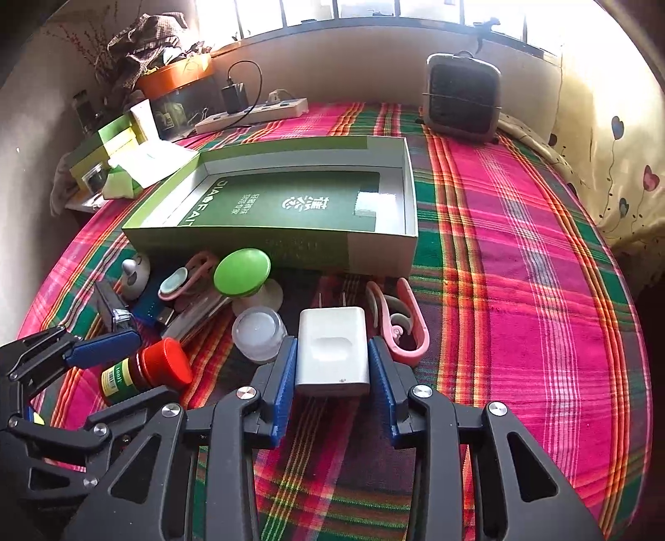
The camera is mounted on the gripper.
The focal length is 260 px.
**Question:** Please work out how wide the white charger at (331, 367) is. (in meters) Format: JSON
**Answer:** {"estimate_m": 0.031}

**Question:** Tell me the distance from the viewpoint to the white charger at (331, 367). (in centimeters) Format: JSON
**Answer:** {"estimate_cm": 10.4}

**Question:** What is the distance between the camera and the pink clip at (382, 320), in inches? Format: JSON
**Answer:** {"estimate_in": 4.9}

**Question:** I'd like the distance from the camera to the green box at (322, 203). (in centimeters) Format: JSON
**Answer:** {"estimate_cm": 21.2}

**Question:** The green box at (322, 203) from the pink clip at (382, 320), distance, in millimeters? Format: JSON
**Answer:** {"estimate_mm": 125}

